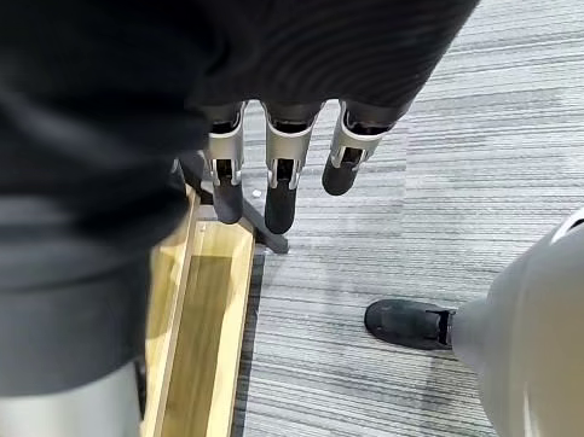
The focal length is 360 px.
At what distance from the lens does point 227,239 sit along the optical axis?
1.780 feet

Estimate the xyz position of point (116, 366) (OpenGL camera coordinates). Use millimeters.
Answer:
(-29, -24, -56)

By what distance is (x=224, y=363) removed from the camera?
49.7 cm

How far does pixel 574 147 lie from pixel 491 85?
149 millimetres

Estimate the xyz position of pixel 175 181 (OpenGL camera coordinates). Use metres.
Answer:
(-0.019, 0.006, -0.060)

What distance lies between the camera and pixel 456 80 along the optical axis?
2.079 feet

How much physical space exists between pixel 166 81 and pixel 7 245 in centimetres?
2.9

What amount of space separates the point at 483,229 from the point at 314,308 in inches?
10.58

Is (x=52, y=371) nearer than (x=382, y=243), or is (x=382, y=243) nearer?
(x=52, y=371)

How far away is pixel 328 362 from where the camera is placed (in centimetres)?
55.5

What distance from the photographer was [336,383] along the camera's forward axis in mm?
543

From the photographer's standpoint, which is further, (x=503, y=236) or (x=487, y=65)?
(x=487, y=65)

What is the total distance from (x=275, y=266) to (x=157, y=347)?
312 mm

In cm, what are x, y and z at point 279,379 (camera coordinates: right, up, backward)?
(-2.0, -25.9, -56.8)

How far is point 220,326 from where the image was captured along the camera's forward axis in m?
0.511

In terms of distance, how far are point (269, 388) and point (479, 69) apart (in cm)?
60.8

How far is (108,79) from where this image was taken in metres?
0.041

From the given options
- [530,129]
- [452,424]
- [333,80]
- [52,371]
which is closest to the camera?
[52,371]

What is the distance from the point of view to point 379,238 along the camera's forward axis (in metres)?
0.592

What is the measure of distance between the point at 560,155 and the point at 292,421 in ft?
1.788

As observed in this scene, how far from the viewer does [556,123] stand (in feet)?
1.876

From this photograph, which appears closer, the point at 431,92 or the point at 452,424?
the point at 452,424

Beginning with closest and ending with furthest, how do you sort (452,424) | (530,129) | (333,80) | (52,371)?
(52,371)
(333,80)
(452,424)
(530,129)
